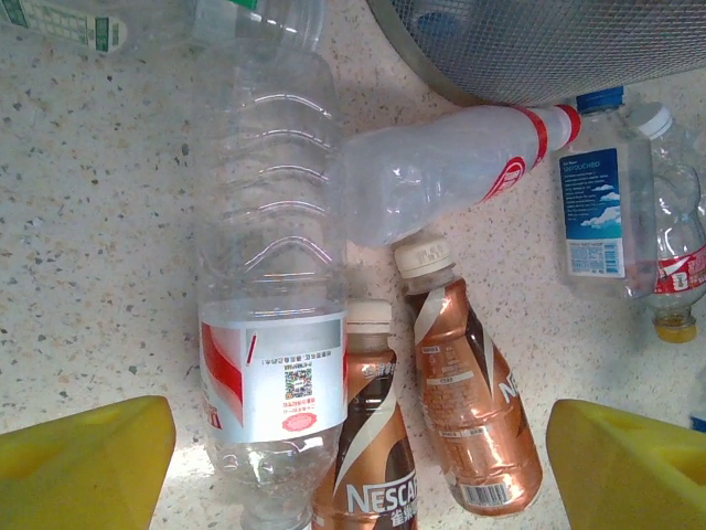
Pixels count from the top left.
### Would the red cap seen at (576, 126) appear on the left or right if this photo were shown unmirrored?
right

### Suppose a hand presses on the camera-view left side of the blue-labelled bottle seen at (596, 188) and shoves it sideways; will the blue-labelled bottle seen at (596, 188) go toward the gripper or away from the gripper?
away from the gripper

